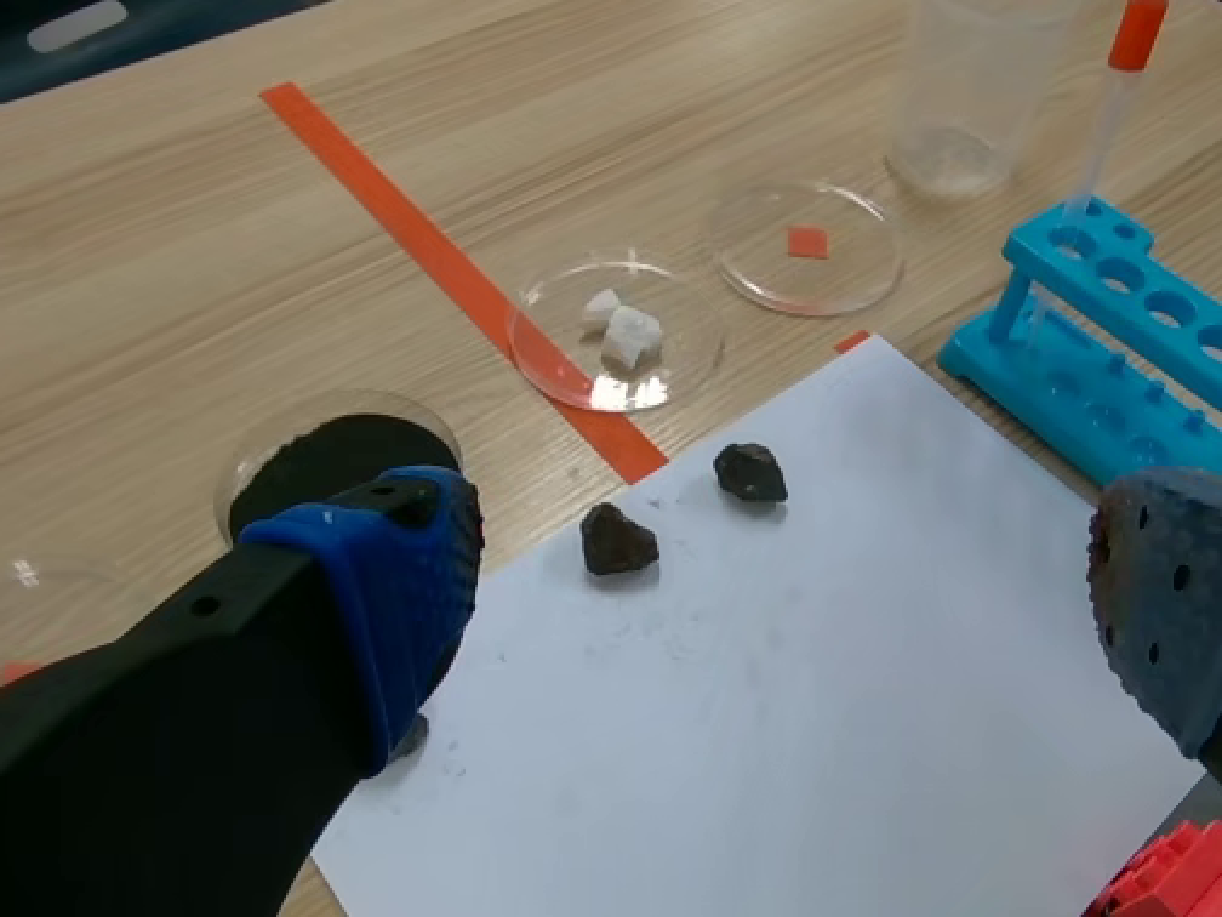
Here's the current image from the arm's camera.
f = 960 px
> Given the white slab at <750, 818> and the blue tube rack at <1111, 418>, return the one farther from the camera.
The blue tube rack is further.
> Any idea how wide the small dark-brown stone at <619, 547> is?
Just about 2.4 centimeters.
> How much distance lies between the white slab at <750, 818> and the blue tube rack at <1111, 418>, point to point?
22.2 centimeters or so.
